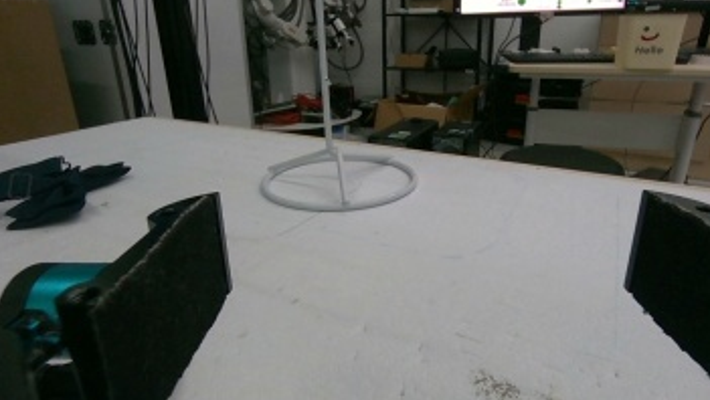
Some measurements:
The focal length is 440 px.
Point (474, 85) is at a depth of 10.0 ft.
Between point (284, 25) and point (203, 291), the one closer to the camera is point (203, 291).
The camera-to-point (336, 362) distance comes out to 0.6 ft.
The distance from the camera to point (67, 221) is 1.1 ft.
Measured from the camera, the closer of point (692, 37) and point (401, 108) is point (692, 37).
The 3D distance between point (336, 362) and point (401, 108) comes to 8.8 ft.
